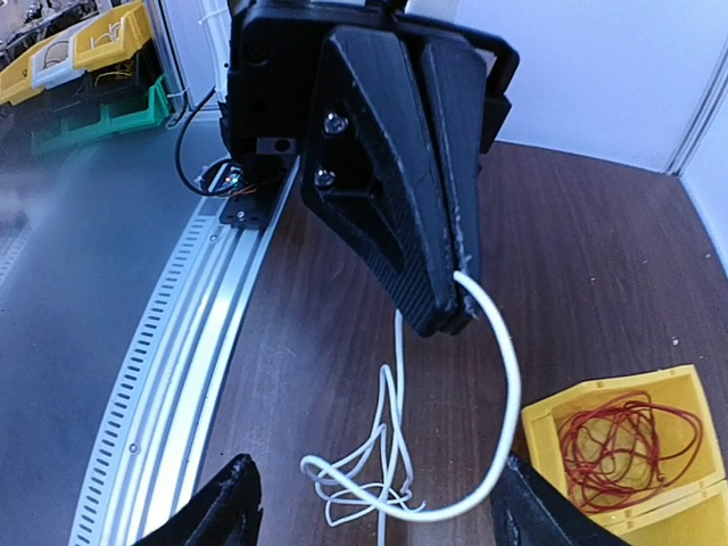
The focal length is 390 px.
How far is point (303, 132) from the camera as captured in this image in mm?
125

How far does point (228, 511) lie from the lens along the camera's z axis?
0.070 metres

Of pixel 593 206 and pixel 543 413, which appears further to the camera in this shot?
pixel 593 206

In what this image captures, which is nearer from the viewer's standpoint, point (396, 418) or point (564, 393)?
point (564, 393)

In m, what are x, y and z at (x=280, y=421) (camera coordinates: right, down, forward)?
(-0.084, 0.142, 0.340)

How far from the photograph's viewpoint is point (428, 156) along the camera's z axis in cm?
8.5

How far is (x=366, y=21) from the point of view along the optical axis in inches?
3.71

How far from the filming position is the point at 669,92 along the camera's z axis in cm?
50.2

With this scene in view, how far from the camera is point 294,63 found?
0.099 meters

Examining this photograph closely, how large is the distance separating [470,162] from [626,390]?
12.07 inches

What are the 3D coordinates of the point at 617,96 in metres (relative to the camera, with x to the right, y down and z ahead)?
(0.438, -0.309, 0.539)

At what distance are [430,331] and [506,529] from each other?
0.184 feet

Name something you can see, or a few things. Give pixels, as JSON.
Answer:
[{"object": "white cable", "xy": [512, 388]}]

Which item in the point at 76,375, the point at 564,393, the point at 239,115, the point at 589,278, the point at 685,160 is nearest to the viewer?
the point at 239,115

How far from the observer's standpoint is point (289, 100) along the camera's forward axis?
4.39 inches

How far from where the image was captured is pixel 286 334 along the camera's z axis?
394 millimetres

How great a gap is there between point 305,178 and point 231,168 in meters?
0.485

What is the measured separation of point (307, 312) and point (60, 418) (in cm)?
32.4
